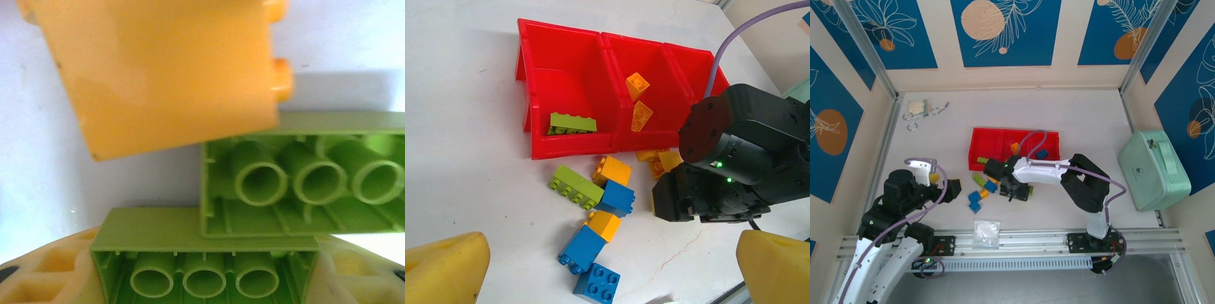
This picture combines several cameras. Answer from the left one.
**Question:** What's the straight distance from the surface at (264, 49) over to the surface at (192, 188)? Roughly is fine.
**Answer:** 6 centimetres.

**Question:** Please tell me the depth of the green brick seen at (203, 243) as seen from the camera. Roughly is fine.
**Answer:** 7 centimetres.

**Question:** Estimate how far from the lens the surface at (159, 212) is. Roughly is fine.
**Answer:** 8 centimetres.

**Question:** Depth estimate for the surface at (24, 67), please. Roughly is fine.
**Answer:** 7 centimetres.

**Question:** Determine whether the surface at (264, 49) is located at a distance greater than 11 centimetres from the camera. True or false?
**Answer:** False.

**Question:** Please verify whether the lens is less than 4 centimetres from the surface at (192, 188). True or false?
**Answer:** False.

